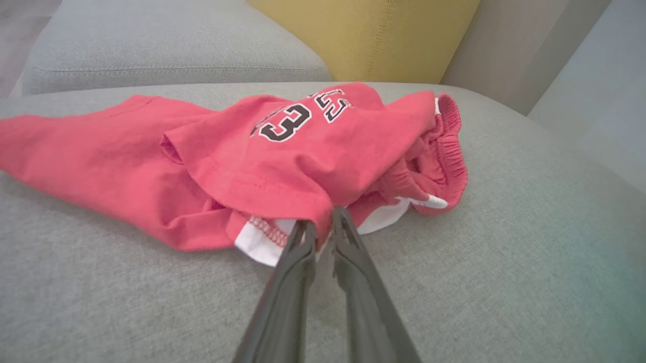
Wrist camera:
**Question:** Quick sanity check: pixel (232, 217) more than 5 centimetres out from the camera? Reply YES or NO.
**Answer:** YES

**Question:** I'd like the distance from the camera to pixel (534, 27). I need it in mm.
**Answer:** It's roughly 520 millimetres from the lens.

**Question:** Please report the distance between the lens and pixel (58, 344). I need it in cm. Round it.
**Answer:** About 9 centimetres.

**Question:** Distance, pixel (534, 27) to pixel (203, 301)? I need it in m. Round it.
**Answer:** My estimate is 0.79 metres.

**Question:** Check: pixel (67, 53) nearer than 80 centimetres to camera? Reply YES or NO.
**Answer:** YES

